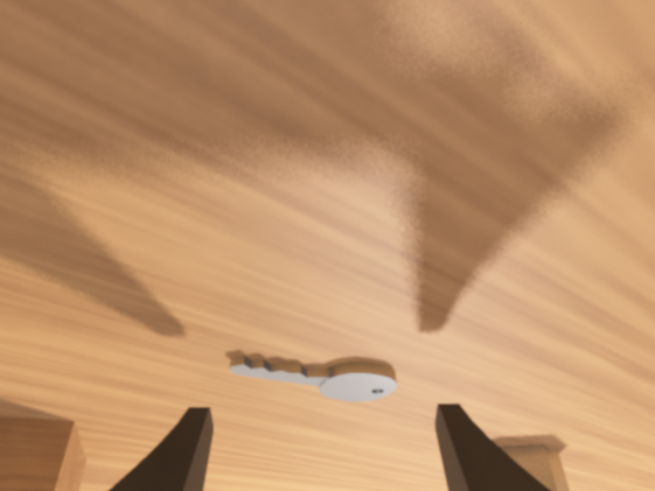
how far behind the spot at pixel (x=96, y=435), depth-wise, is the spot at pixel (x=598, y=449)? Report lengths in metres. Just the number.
0.031
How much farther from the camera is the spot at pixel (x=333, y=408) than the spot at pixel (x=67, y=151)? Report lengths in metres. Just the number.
0.103
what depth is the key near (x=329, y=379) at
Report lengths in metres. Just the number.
0.149
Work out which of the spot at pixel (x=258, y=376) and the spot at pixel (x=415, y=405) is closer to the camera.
spot at pixel (x=258, y=376)
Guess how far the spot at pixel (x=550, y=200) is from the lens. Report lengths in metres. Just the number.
0.091
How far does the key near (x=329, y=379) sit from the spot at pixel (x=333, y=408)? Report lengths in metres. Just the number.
0.038
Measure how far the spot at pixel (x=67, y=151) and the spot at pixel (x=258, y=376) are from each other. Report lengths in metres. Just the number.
0.091
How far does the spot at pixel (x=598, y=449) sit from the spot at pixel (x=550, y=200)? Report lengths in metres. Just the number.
0.198
